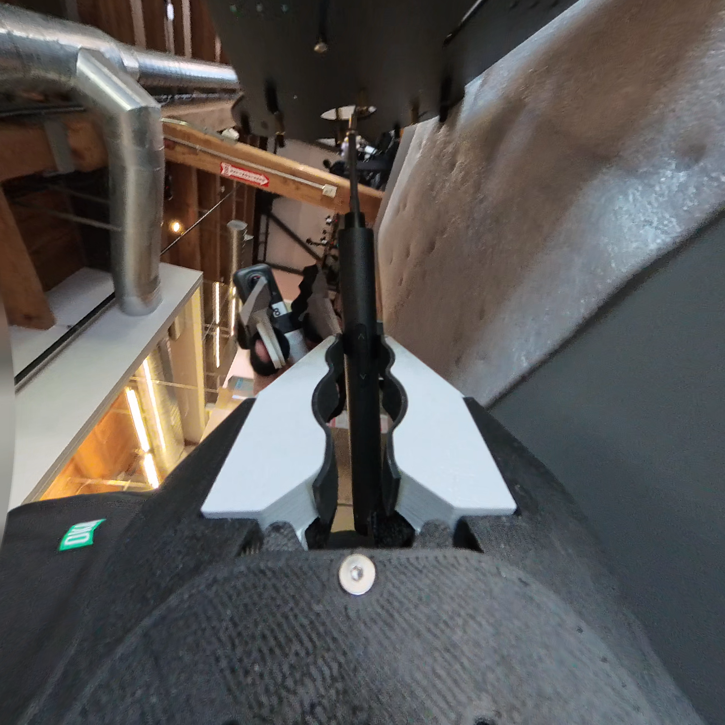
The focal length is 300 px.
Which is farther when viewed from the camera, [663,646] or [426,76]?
[426,76]

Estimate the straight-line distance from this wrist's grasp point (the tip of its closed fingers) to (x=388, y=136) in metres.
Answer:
3.780

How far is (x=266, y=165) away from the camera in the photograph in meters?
2.974

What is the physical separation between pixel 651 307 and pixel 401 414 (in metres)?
0.066

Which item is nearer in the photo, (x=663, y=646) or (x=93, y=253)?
(x=663, y=646)

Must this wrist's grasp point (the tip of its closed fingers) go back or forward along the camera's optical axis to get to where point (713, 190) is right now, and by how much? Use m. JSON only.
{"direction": "back", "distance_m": 0.090}

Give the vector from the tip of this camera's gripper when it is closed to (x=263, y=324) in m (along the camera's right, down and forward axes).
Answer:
(-0.077, -0.017, 0.089)

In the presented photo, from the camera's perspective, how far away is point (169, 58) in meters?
2.994

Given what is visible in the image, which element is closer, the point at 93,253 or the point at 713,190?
the point at 713,190

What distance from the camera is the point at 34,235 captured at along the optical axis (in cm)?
259.5

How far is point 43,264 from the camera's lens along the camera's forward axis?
2746 mm

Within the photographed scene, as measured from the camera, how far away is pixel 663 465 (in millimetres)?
65

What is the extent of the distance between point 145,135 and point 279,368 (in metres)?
2.868

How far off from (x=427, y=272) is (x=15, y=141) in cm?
278.7

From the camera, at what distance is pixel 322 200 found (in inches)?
123.98

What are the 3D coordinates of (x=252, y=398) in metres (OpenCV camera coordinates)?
(-0.034, 0.011, 0.094)

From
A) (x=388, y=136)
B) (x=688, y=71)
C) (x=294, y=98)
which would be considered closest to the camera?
(x=688, y=71)

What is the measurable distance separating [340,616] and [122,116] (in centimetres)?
305.5

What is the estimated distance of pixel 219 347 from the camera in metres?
4.936

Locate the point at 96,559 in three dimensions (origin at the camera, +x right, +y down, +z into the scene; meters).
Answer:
(-0.211, 0.156, 0.241)

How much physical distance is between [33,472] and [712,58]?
279.5cm

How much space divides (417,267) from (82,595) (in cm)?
33.7

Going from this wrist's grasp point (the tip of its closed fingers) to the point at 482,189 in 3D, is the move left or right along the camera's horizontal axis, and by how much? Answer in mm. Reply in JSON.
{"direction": "right", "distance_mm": 63}

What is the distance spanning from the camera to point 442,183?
210 millimetres

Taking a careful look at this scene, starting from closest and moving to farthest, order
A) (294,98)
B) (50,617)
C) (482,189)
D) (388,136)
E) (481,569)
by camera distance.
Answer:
(481,569) < (482,189) < (294,98) < (50,617) < (388,136)

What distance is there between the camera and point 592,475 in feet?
0.257

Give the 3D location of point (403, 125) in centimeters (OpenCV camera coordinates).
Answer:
(3.5, -20.3, 26.1)
